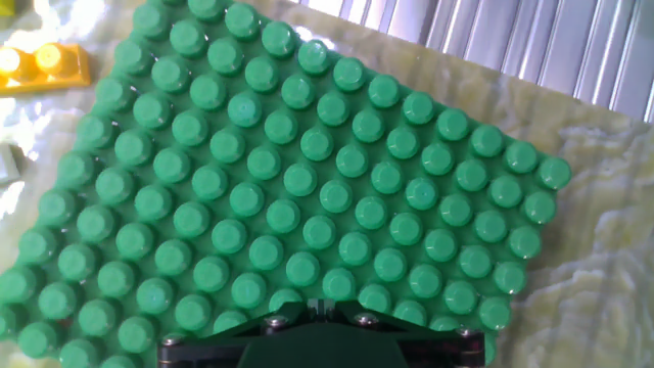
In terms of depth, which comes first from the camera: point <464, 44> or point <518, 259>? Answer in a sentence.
Point <518, 259> is nearer the lens.

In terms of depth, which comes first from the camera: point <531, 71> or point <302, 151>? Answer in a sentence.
Point <302, 151> is nearer the lens.

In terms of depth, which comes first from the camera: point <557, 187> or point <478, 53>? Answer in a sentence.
Point <557, 187> is nearer the lens.

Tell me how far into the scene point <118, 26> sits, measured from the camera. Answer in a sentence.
It's about 42 cm away.

